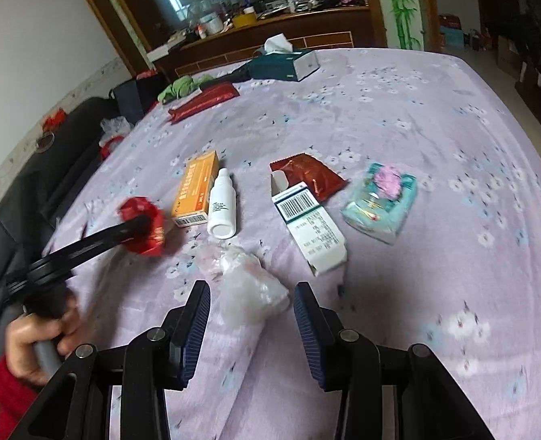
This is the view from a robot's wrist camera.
How far off is the white bottle at pixel (222,203) from whoever took this picture?

Estimated at 254 mm.

Looking at this photo, is the red pouch at pixel (203,102) farther from the camera than the white barcode carton at pixel (310,223)? Reply YES or NO.

YES

Report the depth value at the teal tissue box at pixel (284,64).

446 mm, roughly.

Tell me: the dark red sachet at pixel (310,175) or the teal tissue packet at pixel (380,199), which is nearer the camera?

The teal tissue packet is nearer.

